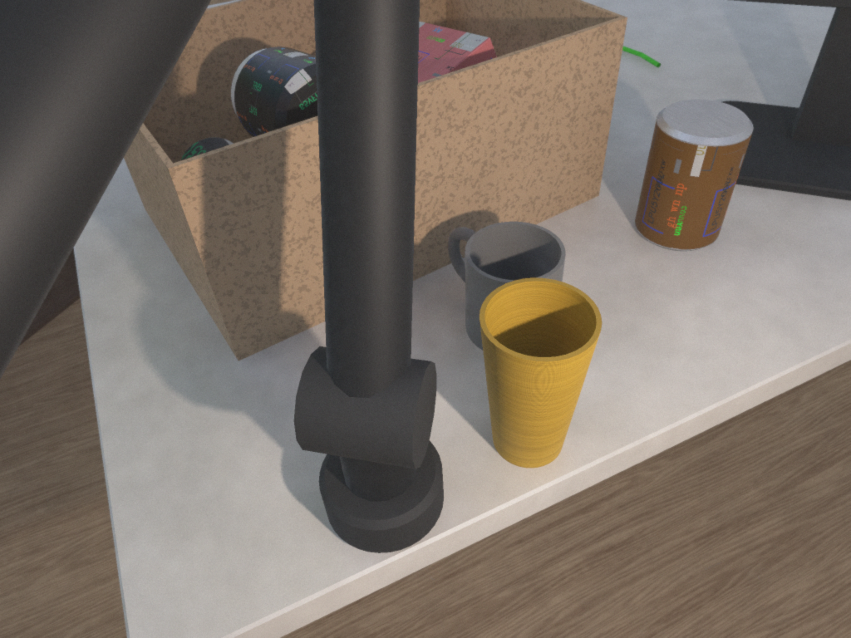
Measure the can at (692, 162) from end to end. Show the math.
True span: about 12.5 cm
Opposite edges: (665, 247), (712, 101)
Span in the image = sqrt((712 - 665)^2 + (247 - 101)^2) = 153 px
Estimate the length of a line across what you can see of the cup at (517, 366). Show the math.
True span: about 5.9 cm
Opposite edges: (483, 355), (582, 387)
Span in the image = sqrt((582 - 483)^2 + (387 - 355)^2) = 104 px
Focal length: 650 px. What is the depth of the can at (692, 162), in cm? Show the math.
Depth = focal length * true span / span in the image = 650 * 12.5 / 153 = 53.1 cm
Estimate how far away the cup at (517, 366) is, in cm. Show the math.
Depth = focal length * true span / span in the image = 650 * 5.9 / 104 = 36.9 cm
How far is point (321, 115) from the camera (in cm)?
27.6
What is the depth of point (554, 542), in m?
1.081
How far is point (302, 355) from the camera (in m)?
0.508
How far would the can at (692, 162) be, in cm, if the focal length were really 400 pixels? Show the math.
Depth = focal length * true span / span in the image = 400 * 12.5 / 153 = 32.7 cm
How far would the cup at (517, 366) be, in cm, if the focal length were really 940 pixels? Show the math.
Depth = focal length * true span / span in the image = 940 * 5.9 / 104 = 53.3 cm
